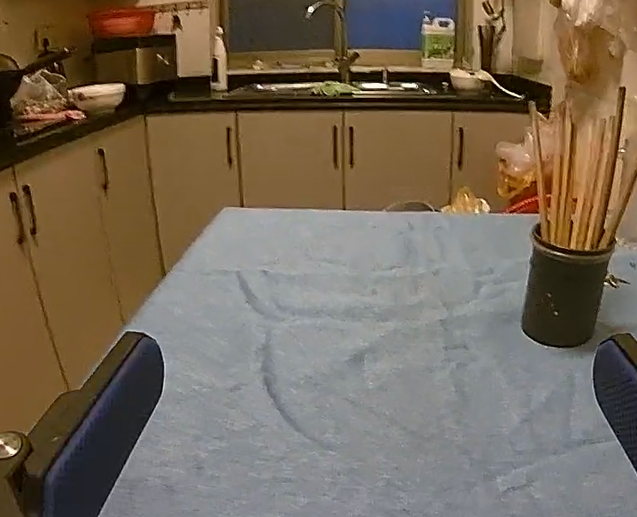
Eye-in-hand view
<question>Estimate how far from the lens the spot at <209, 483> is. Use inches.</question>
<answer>approx. 12.1 inches</answer>
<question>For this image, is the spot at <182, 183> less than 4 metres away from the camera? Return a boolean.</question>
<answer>true</answer>
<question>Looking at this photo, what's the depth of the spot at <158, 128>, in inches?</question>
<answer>approx. 67.9 inches</answer>
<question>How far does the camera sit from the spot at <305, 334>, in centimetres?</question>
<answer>approx. 47.4 centimetres</answer>
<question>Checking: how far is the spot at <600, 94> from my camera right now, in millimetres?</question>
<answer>approx. 1129 millimetres</answer>
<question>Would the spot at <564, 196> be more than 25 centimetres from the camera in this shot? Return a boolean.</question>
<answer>true</answer>
